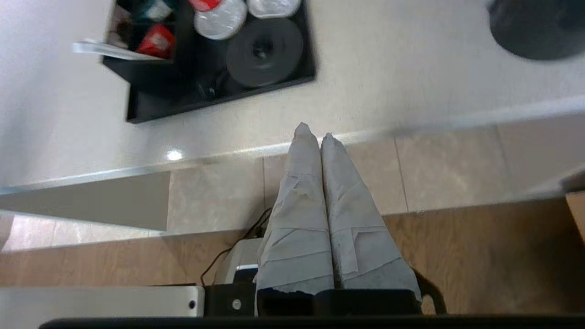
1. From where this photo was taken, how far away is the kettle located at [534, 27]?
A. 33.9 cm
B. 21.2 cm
A
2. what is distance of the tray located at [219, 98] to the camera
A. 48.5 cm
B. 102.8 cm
A
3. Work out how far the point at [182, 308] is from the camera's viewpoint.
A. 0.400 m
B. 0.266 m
A
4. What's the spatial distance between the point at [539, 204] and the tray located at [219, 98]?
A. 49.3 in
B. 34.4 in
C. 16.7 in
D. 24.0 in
A
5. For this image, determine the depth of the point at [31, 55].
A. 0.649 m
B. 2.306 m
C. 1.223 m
A
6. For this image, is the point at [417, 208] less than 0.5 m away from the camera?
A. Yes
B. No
B
